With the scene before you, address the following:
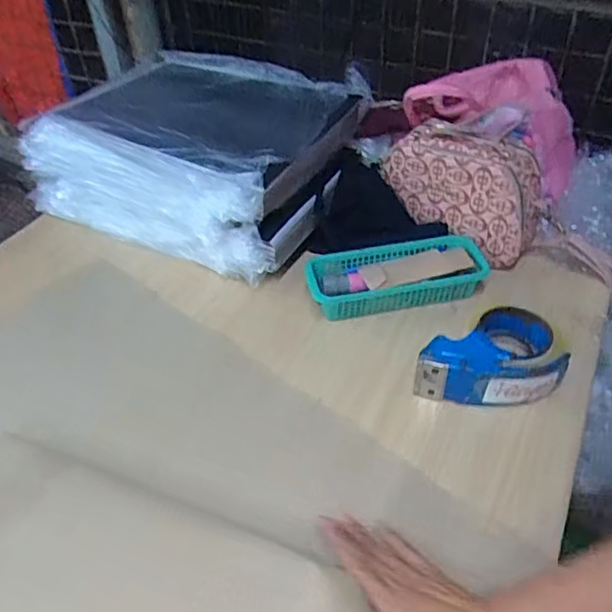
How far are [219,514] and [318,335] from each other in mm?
281

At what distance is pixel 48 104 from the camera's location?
4.612 ft

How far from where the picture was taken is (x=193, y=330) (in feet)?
2.35

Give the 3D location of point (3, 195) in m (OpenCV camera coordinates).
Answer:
(-0.583, -0.214, 1.113)

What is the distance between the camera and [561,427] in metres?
0.70

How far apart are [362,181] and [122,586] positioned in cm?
58.5

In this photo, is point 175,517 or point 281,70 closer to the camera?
point 175,517

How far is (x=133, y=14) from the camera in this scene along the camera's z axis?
1.03m

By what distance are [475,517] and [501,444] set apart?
0.16m

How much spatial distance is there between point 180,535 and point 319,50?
2.764 ft

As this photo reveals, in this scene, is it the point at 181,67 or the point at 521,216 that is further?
the point at 181,67

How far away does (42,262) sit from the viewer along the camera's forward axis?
0.84 meters

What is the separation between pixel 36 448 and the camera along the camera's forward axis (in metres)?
0.59

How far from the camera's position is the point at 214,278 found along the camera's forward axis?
81.3 centimetres

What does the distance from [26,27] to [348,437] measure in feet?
3.90

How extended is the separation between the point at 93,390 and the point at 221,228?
25.2 cm

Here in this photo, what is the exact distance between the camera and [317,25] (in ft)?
3.21

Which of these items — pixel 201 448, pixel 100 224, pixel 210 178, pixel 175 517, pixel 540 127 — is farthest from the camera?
pixel 100 224

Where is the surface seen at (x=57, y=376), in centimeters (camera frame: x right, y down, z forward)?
(-29.2, 8.2, 67.7)

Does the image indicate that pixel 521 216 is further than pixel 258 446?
Yes

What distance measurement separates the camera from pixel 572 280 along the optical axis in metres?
0.80

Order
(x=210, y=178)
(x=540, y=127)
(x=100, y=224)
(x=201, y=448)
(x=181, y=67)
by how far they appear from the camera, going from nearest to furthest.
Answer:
(x=201, y=448)
(x=210, y=178)
(x=540, y=127)
(x=100, y=224)
(x=181, y=67)

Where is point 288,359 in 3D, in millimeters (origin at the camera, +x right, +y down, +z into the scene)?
(-22, 66, 721)
